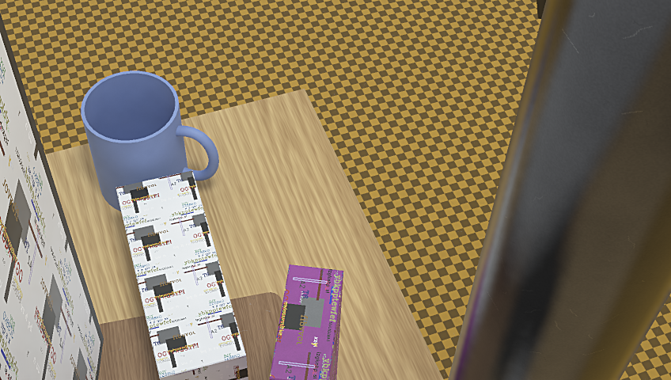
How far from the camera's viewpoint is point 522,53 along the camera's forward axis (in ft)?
7.883

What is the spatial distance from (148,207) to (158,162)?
1.93 inches

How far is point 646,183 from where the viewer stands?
0.295 metres

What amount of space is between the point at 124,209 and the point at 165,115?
12.1 cm

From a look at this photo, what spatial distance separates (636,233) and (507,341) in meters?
0.101

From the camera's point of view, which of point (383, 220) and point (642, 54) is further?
point (383, 220)

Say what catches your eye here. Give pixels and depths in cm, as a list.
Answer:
- mug (137,118): 97.5 cm

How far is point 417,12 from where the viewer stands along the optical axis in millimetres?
2478

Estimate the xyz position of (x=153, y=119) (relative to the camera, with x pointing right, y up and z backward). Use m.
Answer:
(-0.176, 0.068, -0.976)

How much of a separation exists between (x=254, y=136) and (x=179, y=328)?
27.3 centimetres

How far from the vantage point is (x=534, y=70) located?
30.9 centimetres

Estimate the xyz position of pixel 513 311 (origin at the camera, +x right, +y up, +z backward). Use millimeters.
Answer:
(68, -46, -383)

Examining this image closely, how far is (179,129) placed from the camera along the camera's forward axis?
2.973 feet

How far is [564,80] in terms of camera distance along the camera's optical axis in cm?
28.7

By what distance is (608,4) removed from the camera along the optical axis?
254 millimetres

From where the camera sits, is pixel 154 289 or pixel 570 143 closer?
pixel 570 143

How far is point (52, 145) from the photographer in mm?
2191

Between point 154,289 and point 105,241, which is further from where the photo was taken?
point 105,241
